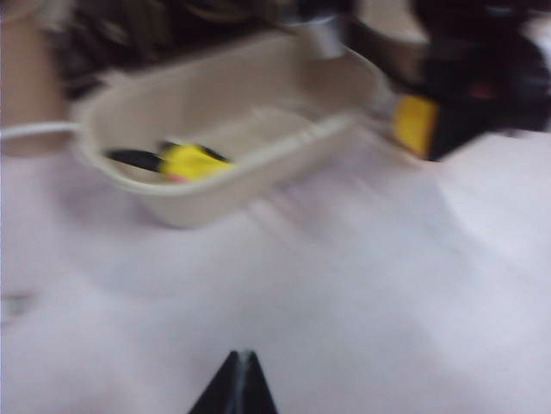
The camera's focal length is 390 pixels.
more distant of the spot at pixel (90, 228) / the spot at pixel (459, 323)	the spot at pixel (90, 228)
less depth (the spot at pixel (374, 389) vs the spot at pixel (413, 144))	the spot at pixel (374, 389)
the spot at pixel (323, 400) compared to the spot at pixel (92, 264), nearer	the spot at pixel (323, 400)
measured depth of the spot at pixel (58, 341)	18 centimeters
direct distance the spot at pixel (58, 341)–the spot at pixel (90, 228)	7 centimeters
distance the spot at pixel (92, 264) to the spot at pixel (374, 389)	15 centimeters
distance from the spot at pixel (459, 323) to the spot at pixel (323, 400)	8 centimeters
